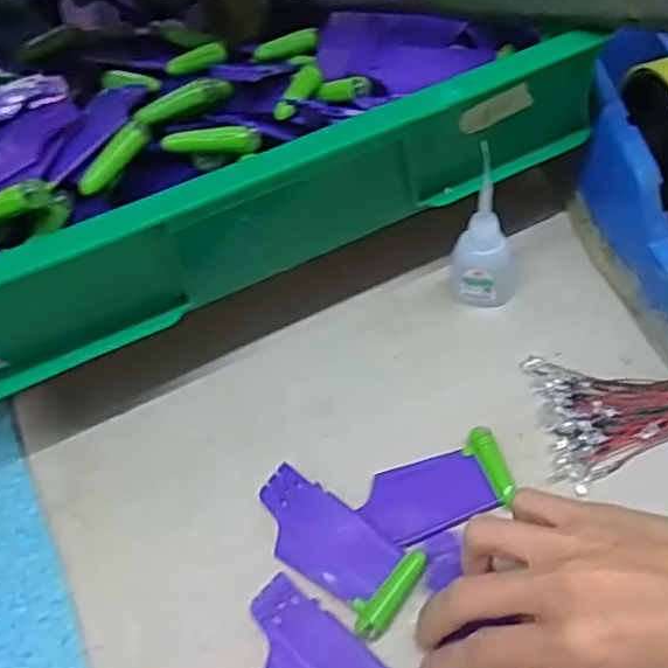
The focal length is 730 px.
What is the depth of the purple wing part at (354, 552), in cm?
34.9
